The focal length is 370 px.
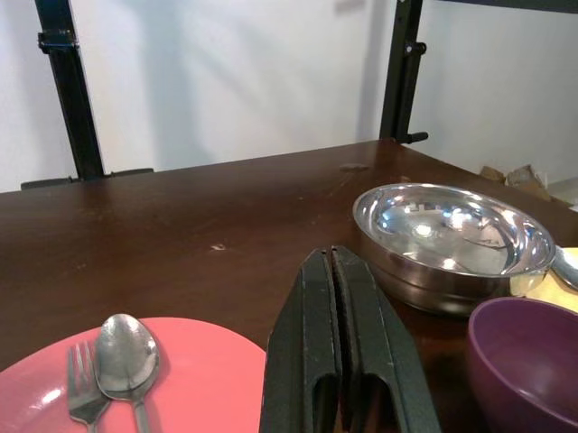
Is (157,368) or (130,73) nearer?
(157,368)

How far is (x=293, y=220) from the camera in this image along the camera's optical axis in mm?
463

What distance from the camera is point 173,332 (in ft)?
0.854

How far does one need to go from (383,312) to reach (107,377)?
21.8cm

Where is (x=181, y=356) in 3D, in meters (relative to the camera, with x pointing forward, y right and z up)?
(0.248, -0.074, -0.098)

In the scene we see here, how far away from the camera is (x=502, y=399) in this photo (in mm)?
187

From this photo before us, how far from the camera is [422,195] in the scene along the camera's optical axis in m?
0.397

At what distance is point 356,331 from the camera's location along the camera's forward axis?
7.2 centimetres

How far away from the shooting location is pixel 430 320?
306 millimetres

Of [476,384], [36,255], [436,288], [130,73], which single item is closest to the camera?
[476,384]

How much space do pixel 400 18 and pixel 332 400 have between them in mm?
1005

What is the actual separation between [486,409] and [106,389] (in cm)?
22.6

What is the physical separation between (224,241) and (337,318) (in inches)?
13.74

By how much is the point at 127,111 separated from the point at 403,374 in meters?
0.907

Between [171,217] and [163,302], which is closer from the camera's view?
[163,302]

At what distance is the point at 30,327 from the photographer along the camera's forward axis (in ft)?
0.957

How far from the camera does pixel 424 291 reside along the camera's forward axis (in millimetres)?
295

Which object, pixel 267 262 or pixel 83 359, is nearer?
pixel 83 359

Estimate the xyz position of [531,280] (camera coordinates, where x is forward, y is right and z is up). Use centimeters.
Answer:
(29.0, 19.5, -5.4)

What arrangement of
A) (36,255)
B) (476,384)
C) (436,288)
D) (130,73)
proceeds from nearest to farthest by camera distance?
(476,384) → (436,288) → (36,255) → (130,73)

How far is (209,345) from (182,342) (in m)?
0.020

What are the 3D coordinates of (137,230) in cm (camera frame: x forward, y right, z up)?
(43.1, -18.1, -2.0)

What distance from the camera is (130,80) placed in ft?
2.631
